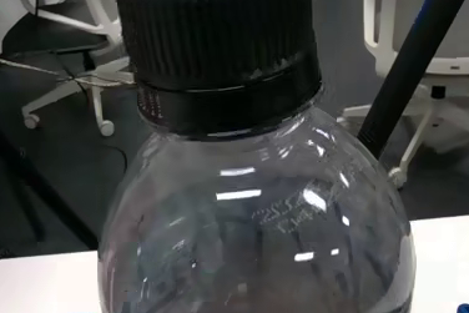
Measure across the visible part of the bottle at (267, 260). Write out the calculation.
Actual span ≈ 6.2 cm
Edges: (99, 251), (414, 269)
Span in pixels = sqrt((414 - 99)^2 + (269 - 251)^2) = 316 px
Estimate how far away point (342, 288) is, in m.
0.083
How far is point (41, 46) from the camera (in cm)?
193.4
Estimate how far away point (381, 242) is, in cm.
8.9
